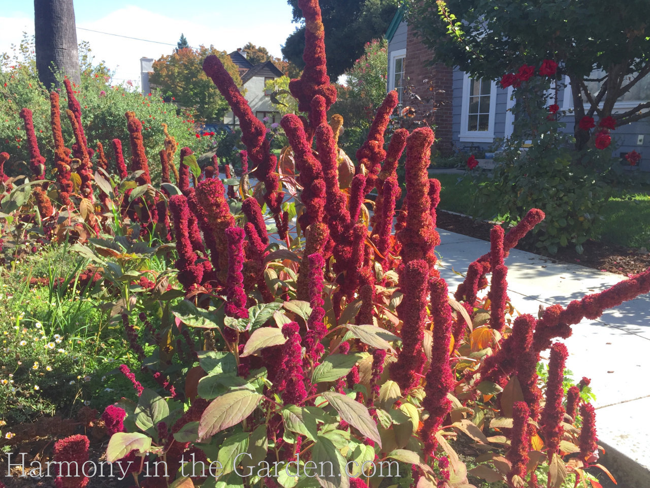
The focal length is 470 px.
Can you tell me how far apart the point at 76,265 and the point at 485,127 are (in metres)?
11.6

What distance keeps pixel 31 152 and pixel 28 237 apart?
0.72 m

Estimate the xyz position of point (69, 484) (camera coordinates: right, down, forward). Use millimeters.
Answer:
(-590, 556, 1098)

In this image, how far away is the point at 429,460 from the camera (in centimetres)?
159

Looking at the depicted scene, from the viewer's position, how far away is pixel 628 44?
16.5ft

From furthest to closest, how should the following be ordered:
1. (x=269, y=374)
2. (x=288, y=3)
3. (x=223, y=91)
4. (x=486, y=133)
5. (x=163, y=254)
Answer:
(x=288, y=3), (x=486, y=133), (x=163, y=254), (x=223, y=91), (x=269, y=374)

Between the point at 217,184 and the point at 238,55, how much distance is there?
55613 millimetres

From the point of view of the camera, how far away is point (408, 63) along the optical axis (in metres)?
14.7

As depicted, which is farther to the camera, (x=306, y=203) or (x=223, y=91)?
(x=223, y=91)

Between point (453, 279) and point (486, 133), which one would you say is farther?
point (486, 133)

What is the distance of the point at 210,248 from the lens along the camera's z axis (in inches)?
66.2

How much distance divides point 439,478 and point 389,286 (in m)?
0.77

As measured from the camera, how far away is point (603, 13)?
4523 mm

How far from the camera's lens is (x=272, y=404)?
1.29 m

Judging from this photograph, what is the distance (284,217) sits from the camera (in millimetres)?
2117

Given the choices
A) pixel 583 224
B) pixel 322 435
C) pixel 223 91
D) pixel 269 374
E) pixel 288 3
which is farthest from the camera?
pixel 288 3

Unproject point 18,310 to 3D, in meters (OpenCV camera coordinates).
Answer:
(-1.62, 0.35, 2.50)

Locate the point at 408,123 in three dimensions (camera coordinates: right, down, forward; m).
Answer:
(1.28, -1.85, 7.32)

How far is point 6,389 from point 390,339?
168 centimetres

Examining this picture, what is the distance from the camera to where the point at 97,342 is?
2410 millimetres

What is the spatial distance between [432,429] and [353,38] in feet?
96.2

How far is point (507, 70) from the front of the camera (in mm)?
6066

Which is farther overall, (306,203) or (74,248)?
(74,248)
